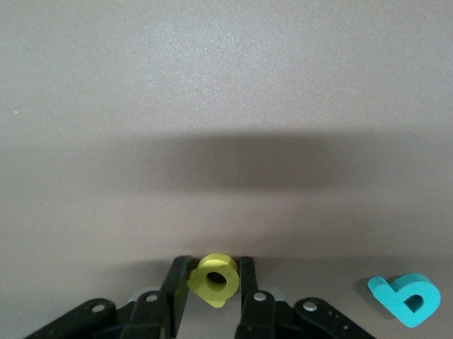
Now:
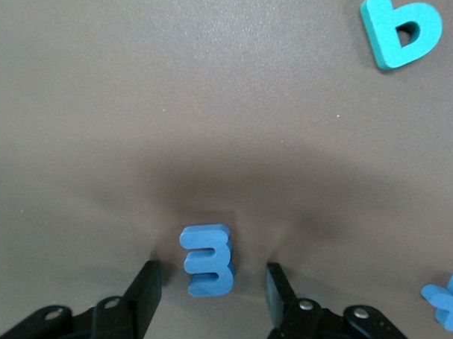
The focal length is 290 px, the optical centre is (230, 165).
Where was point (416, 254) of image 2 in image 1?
out of view
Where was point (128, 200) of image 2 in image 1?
out of view
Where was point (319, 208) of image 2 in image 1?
out of view
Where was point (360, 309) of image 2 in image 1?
on the gripper
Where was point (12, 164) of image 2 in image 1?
out of view
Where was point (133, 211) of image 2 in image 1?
out of view
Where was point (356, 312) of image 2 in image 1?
on the gripper
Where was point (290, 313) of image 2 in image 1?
on the gripper
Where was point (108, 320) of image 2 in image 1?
on the gripper
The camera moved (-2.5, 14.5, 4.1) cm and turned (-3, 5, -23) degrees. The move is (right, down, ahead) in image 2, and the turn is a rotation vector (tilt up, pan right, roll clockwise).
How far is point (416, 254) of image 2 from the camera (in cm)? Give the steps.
Match in image 1: out of view, so can't triangulate
Depth ≈ 14.5 cm
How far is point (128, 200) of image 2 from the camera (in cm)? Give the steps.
Match in image 1: out of view, so can't triangulate
Depth ≈ 14.5 cm
